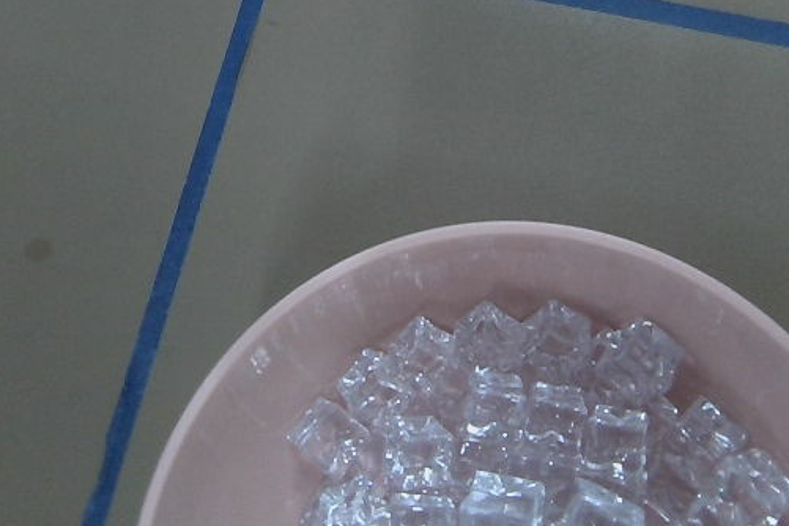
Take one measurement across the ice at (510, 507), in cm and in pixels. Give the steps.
Real size ≈ 2.6 cm
Edges: (460, 507), (542, 507)
Size in the image = 542 - 460 = 82 px
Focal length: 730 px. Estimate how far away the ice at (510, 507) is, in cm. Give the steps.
Depth = focal length × real size / size in the image = 730 × 2.6 / 82 = 23.1 cm
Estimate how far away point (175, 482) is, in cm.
19.9
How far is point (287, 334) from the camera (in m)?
0.214
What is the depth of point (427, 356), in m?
0.256
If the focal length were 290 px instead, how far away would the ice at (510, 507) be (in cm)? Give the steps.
Depth = focal length × real size / size in the image = 290 × 2.6 / 82 = 9.2 cm
